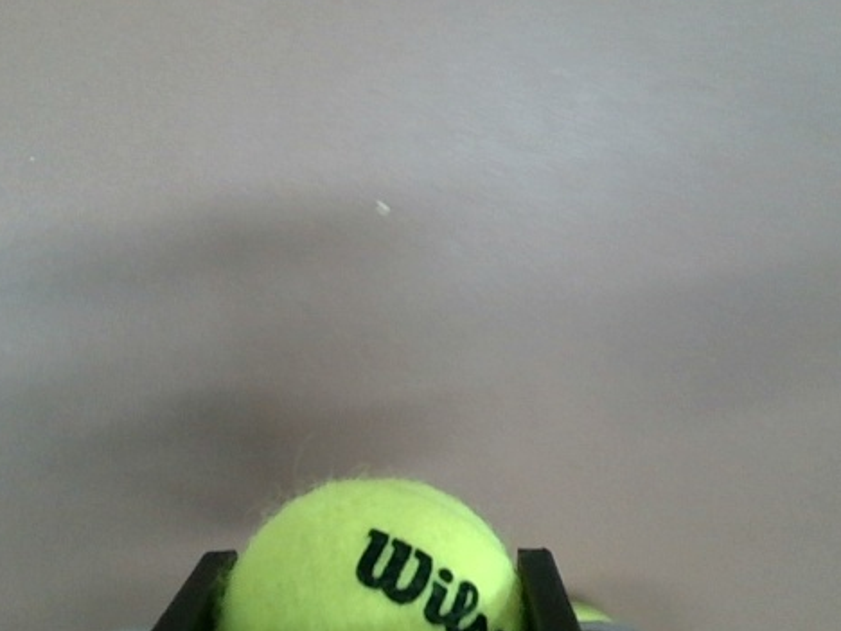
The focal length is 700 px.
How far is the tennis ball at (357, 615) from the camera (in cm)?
13.3
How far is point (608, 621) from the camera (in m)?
0.341
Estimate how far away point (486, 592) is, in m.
0.130
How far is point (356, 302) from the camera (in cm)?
31.5
